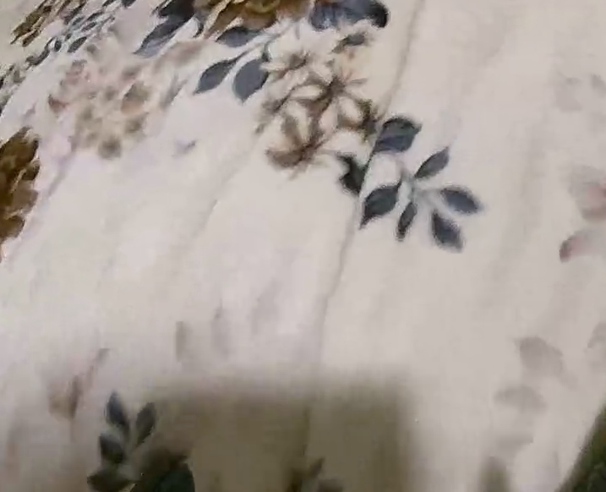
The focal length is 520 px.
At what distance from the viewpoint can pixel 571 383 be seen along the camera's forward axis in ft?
0.511

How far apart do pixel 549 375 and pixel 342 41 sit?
8.48 inches

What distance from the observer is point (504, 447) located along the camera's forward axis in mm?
153

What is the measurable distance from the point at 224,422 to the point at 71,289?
0.122 metres

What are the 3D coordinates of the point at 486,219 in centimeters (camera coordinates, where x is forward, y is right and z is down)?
(19.9, 7.3, -1.2)

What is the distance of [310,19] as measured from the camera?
30.7 cm

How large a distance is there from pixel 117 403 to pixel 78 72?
28.4 centimetres

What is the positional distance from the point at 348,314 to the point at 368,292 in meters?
0.012

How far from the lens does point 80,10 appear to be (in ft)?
1.498

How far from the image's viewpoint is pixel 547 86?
22.5cm

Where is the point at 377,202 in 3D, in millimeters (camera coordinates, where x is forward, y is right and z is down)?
(219, 31, -19)

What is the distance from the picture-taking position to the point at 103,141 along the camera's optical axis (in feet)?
1.032

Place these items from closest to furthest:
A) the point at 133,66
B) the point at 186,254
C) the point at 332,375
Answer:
the point at 332,375 < the point at 186,254 < the point at 133,66

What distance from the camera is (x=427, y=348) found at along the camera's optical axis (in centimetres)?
18.0

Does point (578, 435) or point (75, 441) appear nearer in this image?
point (578, 435)

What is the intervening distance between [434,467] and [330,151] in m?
0.148

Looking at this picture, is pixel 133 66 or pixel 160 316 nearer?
pixel 160 316

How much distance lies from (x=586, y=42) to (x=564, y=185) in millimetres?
103

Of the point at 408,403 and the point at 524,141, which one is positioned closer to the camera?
the point at 408,403

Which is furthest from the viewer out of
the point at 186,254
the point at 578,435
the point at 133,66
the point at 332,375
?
the point at 133,66

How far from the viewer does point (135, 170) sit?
0.286 metres

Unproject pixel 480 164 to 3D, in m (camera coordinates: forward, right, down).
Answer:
(0.213, 0.075, -0.036)

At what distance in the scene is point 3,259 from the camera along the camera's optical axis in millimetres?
295
